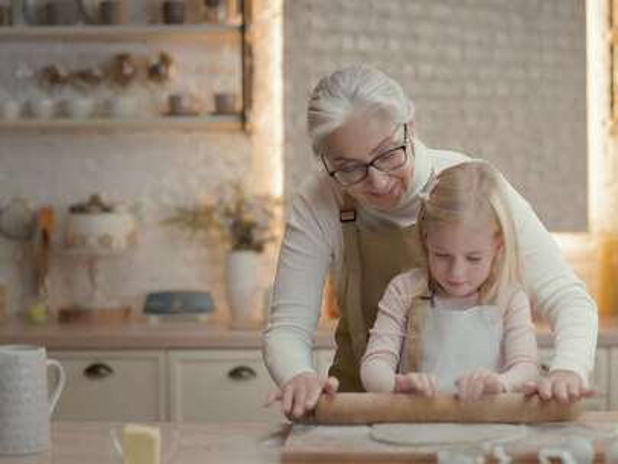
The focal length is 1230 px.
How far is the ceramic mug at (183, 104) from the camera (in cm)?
481.6
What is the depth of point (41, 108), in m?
4.844
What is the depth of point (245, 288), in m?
4.777
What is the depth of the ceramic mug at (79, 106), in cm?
482.4
